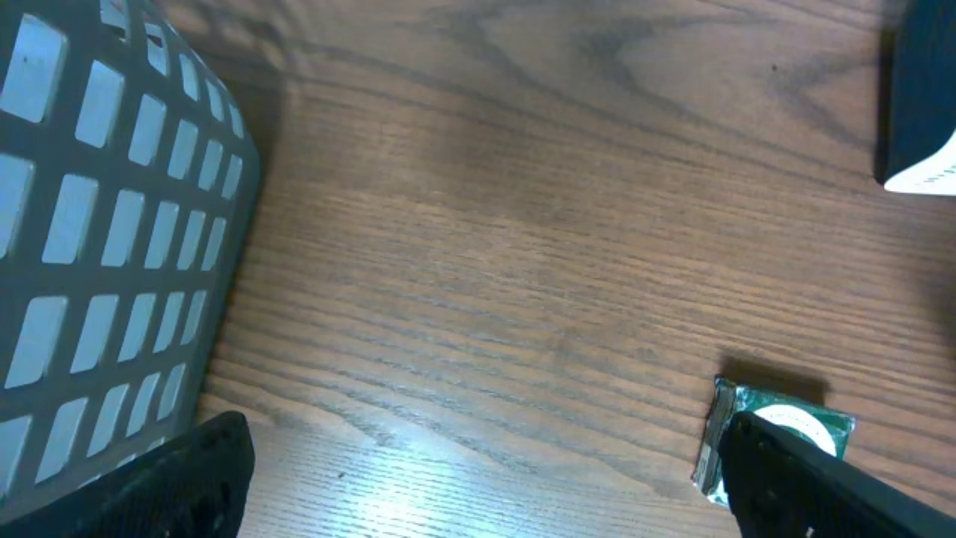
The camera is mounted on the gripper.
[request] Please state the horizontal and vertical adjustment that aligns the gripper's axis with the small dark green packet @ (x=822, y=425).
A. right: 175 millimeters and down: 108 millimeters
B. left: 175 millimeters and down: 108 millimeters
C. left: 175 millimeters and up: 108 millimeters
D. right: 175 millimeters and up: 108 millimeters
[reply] A.
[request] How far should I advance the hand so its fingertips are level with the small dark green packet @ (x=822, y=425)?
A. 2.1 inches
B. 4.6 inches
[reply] B.
